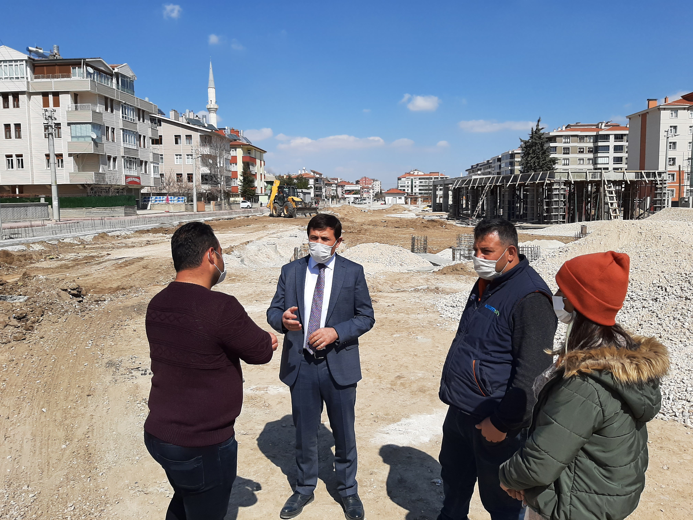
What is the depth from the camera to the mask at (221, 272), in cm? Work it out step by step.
Opposite edges: (215, 250), (216, 284)
Physical size parallel to the image plane ≈ 13.6 cm
Apparent size = sqrt((216 - 215)^2 + (284 - 250)^2) = 34 px
Focal length ≈ 520 px
Distance from the camera = focal length * physical size / apparent size = 520 * 13.6 / 34 = 208.0 cm
